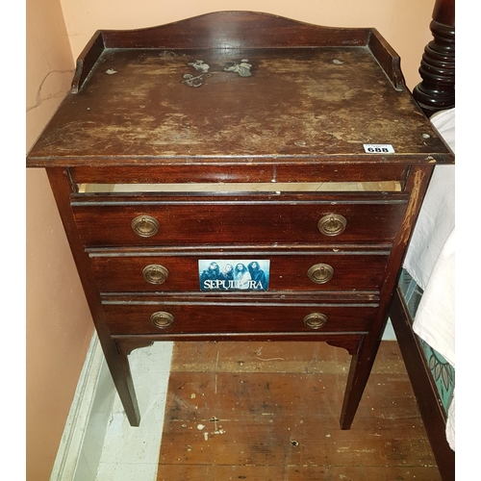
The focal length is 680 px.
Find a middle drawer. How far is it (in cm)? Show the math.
Pixel: (251, 265)
Endpoints: (95, 273), (384, 270)
Span in pixels = sqrt((384 - 95)**2 + (273 - 270)**2) = 289 px
Physical span ~ 42.2 cm
Depth = focal length * physical span / span in pixels = 680 * 42.2 / 289 = 99.3 cm
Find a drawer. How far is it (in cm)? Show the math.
Pixel: (240, 219)
Endpoints: (78, 222), (401, 216)
Span in pixels = sqrt((401 - 78)**2 + (222 - 216)**2) = 323 px
Physical span ~ 44.4 cm
Depth = focal length * physical span / span in pixels = 680 * 44.4 / 323 = 93.5 cm
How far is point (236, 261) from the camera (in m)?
0.98
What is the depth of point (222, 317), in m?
1.06
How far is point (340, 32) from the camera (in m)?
1.13
